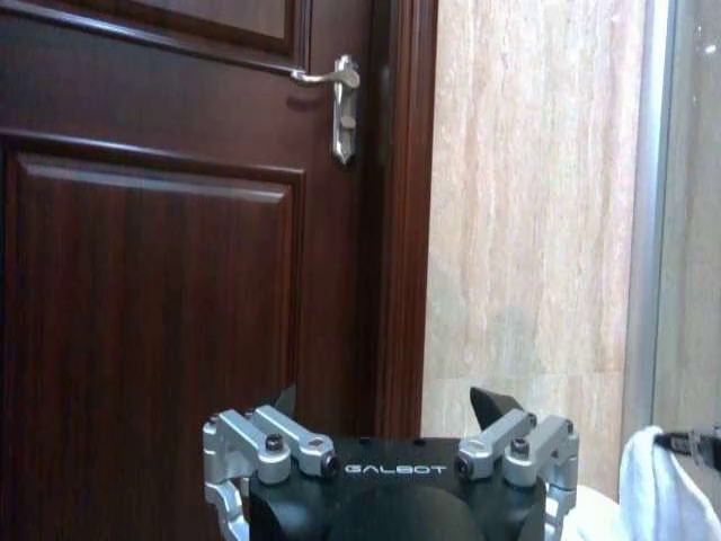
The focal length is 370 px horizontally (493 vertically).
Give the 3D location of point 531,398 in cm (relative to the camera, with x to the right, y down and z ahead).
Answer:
(31.2, 17.3, 70.2)

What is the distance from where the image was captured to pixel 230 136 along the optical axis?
602mm

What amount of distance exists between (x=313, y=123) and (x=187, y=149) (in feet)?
0.688

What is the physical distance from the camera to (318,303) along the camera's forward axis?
0.662 metres

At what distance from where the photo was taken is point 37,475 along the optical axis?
0.538 m

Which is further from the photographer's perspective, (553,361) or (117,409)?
(553,361)

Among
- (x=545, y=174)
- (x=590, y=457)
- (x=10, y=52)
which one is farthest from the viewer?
(x=590, y=457)

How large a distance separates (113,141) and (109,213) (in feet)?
0.269

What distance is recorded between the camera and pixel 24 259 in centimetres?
52.0

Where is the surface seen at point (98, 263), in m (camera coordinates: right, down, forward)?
(-0.411, -0.017, 0.550)

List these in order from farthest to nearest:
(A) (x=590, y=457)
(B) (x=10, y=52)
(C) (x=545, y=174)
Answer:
(A) (x=590, y=457)
(C) (x=545, y=174)
(B) (x=10, y=52)

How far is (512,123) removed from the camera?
0.668 meters

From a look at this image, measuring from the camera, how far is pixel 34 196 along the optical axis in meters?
0.520

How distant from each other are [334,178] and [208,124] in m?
0.216

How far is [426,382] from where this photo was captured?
627mm

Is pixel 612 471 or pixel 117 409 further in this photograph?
pixel 612 471

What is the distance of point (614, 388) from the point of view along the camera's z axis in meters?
0.775

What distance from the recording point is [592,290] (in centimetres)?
74.4

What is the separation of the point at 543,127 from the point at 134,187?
2.345 ft

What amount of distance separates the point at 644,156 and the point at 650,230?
4.68 inches

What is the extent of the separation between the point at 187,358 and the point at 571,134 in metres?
0.771

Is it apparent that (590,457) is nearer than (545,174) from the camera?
No

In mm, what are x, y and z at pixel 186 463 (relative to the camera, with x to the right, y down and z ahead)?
(-303, 231, 604)
